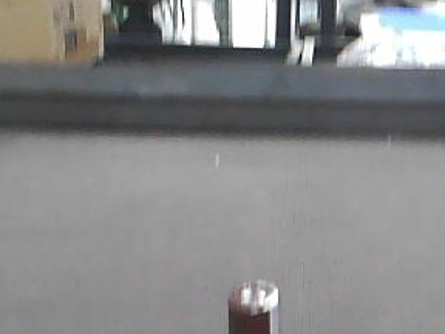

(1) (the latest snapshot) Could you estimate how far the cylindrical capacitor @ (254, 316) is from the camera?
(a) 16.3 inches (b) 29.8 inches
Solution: (a) 16.3 inches
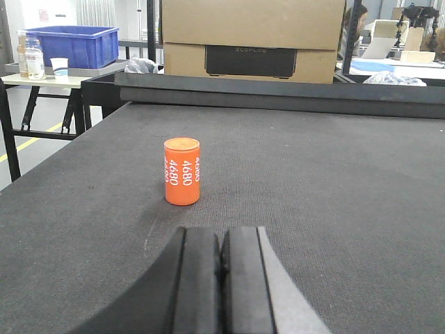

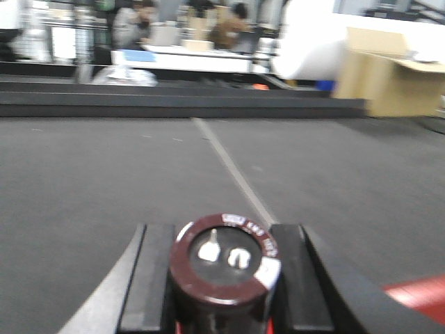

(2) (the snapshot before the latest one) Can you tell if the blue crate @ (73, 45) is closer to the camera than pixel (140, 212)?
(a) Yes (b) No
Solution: (b) No
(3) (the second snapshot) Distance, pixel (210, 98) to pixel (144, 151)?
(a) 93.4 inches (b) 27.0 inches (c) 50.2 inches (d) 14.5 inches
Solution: (d) 14.5 inches
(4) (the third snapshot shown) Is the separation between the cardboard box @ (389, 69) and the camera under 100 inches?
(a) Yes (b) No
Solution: (a) Yes
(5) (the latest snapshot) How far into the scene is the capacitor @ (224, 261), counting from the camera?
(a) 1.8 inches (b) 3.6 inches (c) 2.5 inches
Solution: (b) 3.6 inches
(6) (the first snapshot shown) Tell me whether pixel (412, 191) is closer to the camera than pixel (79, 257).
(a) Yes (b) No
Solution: (b) No
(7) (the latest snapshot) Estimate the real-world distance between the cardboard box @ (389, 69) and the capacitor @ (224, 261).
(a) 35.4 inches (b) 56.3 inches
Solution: (b) 56.3 inches
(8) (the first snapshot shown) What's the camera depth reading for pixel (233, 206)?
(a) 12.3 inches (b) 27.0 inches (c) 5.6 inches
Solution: (b) 27.0 inches
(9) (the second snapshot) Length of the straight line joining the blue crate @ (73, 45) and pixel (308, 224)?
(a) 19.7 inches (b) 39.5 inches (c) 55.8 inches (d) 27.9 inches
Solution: (c) 55.8 inches
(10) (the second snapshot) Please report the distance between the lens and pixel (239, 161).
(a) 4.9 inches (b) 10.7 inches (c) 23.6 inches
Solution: (c) 23.6 inches
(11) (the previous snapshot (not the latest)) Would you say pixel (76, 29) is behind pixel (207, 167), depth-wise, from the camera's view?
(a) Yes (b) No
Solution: (a) Yes
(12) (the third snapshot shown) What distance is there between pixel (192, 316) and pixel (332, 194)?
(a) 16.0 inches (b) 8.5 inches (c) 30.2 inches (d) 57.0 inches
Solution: (c) 30.2 inches
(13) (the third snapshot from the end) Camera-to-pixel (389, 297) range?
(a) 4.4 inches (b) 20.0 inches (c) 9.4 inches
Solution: (b) 20.0 inches
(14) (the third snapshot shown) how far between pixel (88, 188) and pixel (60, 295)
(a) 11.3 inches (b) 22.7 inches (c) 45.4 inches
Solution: (a) 11.3 inches
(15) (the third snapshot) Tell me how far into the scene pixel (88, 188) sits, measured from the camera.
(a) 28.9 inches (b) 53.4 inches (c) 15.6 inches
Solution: (a) 28.9 inches
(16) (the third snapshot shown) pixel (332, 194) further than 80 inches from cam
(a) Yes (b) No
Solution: (b) No
